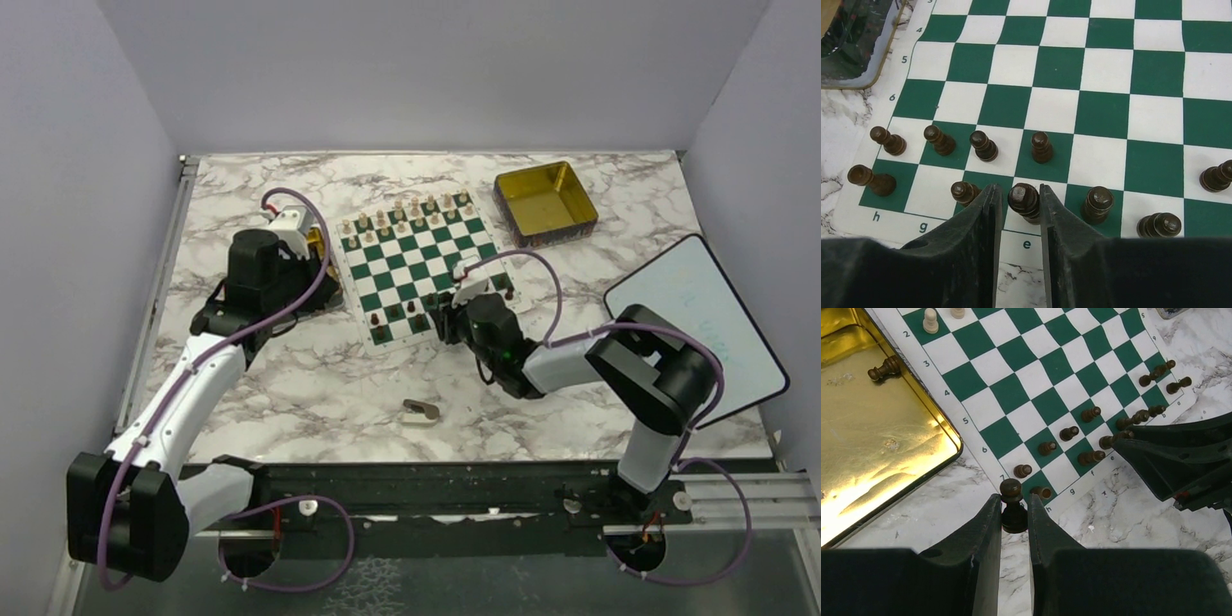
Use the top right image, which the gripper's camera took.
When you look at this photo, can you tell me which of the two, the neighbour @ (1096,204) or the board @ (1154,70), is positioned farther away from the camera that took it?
board
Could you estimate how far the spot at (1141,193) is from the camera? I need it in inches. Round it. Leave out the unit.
7
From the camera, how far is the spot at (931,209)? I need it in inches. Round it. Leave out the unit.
8
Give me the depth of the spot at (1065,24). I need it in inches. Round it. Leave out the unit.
9
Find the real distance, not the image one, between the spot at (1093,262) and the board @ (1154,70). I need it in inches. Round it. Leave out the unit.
8
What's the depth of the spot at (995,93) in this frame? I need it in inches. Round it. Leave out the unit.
9
